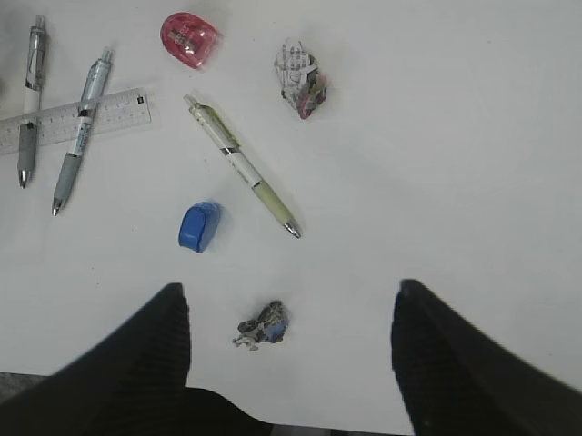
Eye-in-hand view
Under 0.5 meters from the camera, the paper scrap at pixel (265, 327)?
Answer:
Yes
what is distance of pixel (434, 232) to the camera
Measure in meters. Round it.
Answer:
I'd estimate 0.35 meters.
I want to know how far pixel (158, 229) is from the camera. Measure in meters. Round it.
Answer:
The camera is 0.38 meters from pixel (158, 229).
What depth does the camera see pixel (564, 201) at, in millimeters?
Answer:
About 334 millimeters.
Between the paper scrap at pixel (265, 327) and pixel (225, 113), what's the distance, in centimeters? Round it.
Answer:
Approximately 17 centimeters.
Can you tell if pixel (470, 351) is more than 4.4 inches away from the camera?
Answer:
No
